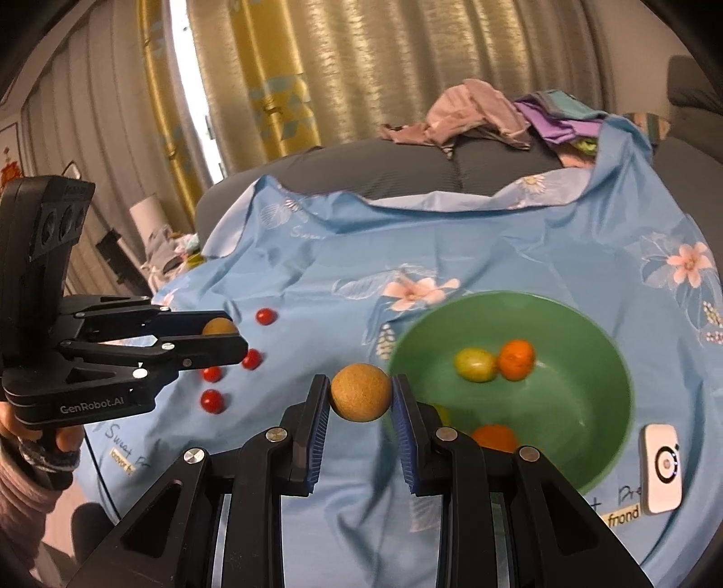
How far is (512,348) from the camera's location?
23.8 centimetres

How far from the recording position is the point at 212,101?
2.515ft

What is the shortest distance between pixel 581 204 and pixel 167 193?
161.4 cm

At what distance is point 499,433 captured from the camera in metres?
0.172

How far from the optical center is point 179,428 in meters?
0.273

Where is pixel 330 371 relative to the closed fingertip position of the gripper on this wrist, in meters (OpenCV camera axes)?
(-0.036, 0.035, 0.190)

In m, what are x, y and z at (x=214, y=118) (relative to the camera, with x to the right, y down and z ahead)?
(-0.587, -0.775, 0.815)

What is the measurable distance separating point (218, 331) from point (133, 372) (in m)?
0.066

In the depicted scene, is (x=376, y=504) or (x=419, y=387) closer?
(x=376, y=504)

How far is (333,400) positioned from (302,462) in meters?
0.041

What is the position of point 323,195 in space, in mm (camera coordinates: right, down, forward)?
(-83, -261, 591)

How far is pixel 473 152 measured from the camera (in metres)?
0.533

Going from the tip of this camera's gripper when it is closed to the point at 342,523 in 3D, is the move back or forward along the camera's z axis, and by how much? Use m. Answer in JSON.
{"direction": "forward", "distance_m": 0.034}

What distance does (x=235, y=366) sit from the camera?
0.355m

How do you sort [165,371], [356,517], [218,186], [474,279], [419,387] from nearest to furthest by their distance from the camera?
[165,371] < [356,517] < [419,387] < [474,279] < [218,186]

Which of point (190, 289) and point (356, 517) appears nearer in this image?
point (356, 517)

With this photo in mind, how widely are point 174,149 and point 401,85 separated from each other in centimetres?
100.3

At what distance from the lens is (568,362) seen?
0.212 metres

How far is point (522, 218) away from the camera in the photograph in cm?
48.5

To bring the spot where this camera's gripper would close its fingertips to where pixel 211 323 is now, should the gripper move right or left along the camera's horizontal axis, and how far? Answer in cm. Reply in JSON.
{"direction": "left", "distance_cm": 9.2}

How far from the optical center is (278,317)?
42.4 centimetres

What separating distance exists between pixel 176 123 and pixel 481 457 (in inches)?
56.21

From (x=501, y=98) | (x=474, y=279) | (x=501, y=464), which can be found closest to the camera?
(x=501, y=464)

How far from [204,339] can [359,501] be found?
0.516ft

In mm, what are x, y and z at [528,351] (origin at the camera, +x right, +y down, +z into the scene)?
(162, 39, 230)

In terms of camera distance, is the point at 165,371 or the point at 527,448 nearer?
the point at 527,448

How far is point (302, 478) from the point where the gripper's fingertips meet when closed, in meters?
0.067
